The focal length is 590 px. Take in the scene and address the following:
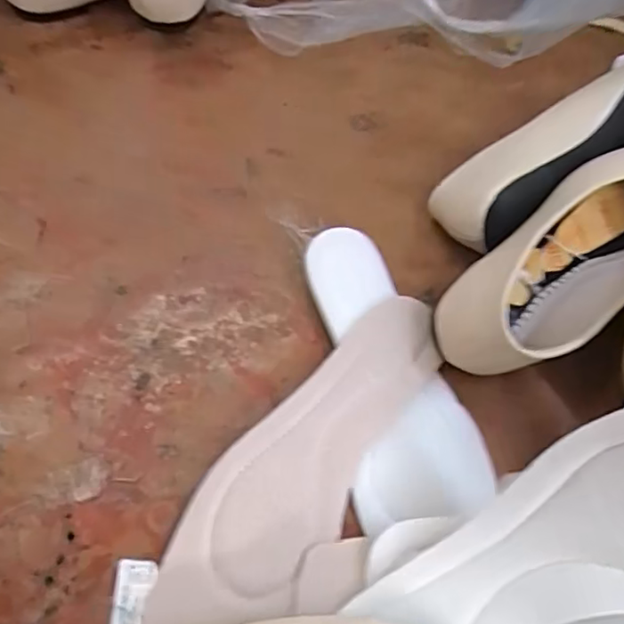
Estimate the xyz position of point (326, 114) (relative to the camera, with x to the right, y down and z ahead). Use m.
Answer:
(0.013, -0.171, 0.503)

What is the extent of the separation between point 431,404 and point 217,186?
23.3 centimetres

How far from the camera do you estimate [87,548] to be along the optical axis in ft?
1.060

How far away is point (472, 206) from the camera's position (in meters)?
0.399

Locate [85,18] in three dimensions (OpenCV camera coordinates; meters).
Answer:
(-0.216, -0.282, 0.567)

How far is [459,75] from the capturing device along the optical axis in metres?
0.518

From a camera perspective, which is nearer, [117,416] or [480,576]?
[480,576]

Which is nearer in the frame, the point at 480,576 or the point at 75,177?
the point at 480,576

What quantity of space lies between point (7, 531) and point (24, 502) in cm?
1.6

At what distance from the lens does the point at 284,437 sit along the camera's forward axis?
34.1cm

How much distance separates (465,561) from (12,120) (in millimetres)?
470

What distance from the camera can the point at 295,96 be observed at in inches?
20.20

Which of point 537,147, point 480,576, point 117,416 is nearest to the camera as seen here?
point 480,576

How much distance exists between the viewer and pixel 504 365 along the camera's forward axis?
0.348 m

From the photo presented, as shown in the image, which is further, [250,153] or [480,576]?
[250,153]

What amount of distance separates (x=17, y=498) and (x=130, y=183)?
233 mm

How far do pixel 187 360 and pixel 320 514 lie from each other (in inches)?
5.03

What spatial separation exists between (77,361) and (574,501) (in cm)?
29.4

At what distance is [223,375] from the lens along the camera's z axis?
14.94 inches

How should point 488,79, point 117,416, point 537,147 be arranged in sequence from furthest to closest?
point 488,79 > point 537,147 > point 117,416

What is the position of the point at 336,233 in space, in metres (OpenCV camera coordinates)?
(0.018, -0.054, 0.404)

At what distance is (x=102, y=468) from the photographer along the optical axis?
34.7cm

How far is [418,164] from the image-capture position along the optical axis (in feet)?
1.549
